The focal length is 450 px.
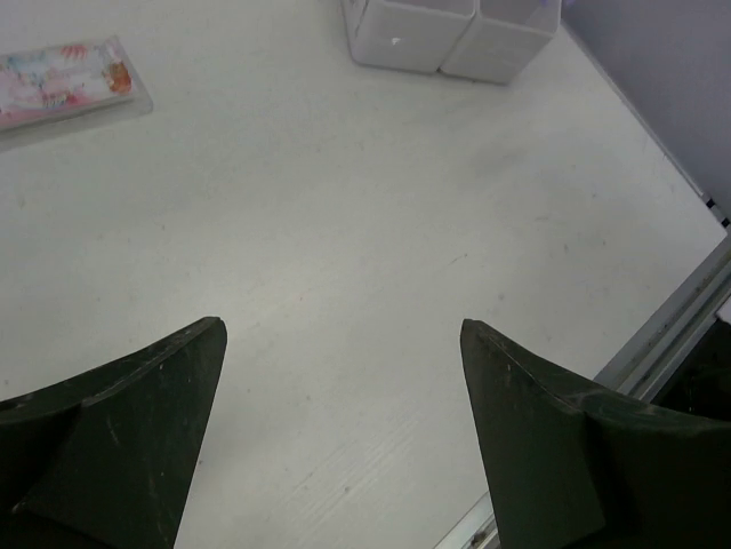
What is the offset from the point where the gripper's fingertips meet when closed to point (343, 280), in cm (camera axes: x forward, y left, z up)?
(20.1, 0.5, 1.5)

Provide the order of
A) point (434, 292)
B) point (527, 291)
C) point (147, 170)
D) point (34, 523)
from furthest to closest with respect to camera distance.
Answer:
point (527, 291) → point (434, 292) → point (147, 170) → point (34, 523)

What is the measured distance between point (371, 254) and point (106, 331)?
0.198 m

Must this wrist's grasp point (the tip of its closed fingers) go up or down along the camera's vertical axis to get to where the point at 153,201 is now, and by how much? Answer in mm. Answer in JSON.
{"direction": "up", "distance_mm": 72}

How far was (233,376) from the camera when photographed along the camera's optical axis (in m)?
0.303

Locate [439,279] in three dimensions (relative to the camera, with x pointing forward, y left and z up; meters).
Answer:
(0.379, -0.069, -0.001)

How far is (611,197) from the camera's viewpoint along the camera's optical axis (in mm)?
480

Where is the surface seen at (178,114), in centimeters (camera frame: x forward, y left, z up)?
(35.2, 14.0, 12.9)

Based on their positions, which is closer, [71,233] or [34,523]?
[34,523]

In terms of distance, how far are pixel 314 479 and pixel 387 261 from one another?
17.3cm

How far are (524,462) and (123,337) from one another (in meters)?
0.270

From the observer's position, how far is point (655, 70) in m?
0.553

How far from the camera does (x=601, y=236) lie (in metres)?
0.457

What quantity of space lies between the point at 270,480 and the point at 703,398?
15.11 inches

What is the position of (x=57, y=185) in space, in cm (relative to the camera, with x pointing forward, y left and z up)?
(30.6, 20.6, 6.4)

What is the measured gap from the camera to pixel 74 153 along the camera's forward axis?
0.316m

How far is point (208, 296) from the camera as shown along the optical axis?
0.315 m

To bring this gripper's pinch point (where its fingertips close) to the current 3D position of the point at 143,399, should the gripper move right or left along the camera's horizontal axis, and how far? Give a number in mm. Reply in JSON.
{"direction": "left", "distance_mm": 41}

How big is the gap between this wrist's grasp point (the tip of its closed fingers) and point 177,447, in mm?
60

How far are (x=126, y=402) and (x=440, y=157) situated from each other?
38.2cm

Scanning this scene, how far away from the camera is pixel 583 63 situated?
1.781ft

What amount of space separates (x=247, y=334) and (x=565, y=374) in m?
0.251

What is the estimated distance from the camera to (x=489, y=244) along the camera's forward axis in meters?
0.408

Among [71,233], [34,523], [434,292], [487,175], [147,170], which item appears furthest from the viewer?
[487,175]

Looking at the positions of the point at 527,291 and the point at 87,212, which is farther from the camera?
the point at 527,291

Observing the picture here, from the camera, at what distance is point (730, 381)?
384 mm

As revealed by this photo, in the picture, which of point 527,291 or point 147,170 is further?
point 527,291
